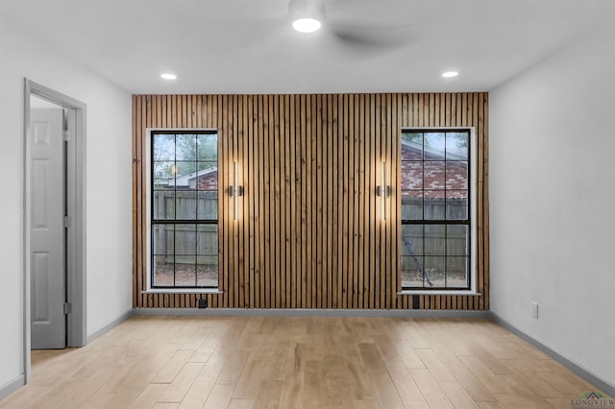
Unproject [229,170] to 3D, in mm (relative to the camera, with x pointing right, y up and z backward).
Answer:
(-1021, 445, -5309)

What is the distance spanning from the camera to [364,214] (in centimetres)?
529

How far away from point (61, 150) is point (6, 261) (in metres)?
1.40

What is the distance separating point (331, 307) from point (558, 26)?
3.81 meters

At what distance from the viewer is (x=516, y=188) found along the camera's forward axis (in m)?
4.55

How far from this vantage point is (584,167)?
3.40 m

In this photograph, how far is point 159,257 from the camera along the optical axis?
550 cm

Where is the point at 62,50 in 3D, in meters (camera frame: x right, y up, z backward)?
(-2.25, 1.42, -3.75)

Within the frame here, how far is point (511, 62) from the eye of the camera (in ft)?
13.4

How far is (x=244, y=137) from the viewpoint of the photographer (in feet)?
17.4

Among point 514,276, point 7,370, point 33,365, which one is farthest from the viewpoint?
point 514,276

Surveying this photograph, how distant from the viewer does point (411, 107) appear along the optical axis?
5.26 meters

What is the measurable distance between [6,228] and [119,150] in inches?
80.6

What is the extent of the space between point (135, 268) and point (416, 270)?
371cm

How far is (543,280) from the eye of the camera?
4016mm

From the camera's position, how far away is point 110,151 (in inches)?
187

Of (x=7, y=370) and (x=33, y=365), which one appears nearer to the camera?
(x=7, y=370)

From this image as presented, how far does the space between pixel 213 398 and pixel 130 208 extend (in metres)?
3.10

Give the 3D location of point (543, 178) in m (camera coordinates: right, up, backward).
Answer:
(2.33, 0.26, -4.02)

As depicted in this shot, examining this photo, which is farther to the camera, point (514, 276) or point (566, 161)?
point (514, 276)

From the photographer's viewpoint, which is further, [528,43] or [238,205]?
[238,205]

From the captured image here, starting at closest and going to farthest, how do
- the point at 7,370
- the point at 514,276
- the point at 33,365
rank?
the point at 7,370 → the point at 33,365 → the point at 514,276

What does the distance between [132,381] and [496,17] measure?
405 cm
